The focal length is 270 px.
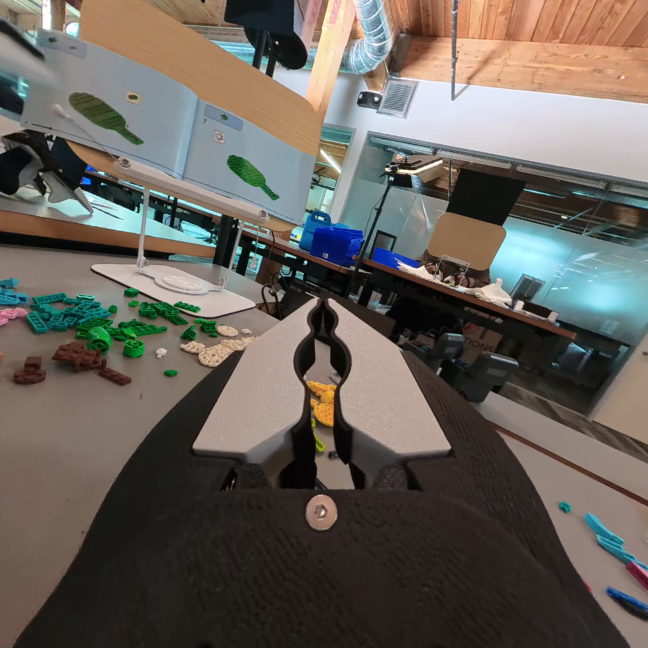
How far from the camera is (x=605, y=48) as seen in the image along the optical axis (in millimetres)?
2604

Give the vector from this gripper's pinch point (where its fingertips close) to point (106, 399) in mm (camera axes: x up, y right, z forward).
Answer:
(-69, -160, 47)

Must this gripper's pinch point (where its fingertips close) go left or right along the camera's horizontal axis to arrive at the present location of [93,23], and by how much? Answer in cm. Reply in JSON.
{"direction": "left", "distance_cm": 29.6}

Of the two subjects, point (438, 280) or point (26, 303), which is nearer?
point (26, 303)

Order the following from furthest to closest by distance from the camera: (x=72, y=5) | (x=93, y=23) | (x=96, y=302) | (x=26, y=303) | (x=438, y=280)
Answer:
(x=72, y=5) → (x=438, y=280) → (x=93, y=23) → (x=96, y=302) → (x=26, y=303)

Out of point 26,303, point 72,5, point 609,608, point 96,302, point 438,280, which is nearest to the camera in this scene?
point 609,608

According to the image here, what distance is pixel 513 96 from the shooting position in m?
2.99

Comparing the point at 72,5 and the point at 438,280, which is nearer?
the point at 438,280

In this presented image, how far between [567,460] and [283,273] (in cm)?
308.0

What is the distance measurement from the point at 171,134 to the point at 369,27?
3010 millimetres

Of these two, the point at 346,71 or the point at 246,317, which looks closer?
the point at 246,317

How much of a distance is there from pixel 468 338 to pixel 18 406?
12.291 ft

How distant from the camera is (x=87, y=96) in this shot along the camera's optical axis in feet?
1.15

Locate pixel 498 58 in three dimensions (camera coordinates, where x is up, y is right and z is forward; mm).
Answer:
(2868, 1891, 2938)

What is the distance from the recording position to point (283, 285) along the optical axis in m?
2.16

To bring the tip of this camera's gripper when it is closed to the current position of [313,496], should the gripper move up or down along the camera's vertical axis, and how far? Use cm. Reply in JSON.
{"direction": "down", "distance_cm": 4.7}

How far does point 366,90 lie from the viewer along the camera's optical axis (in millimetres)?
3555

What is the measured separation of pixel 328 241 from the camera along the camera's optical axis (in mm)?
1883

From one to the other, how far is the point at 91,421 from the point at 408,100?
14.634 ft

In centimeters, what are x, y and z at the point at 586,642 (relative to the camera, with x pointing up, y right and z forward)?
(-4.4, 3.6, 3.8)

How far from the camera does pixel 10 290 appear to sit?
28.0cm

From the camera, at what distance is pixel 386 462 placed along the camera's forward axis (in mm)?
64

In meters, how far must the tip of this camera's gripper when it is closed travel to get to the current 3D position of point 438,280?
1.67

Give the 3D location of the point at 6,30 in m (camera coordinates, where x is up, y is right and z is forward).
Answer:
(0.202, -0.219, 0.187)

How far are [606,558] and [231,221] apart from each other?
0.87m

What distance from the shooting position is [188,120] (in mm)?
398

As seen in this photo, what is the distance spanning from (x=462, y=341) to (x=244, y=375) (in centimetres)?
43.2
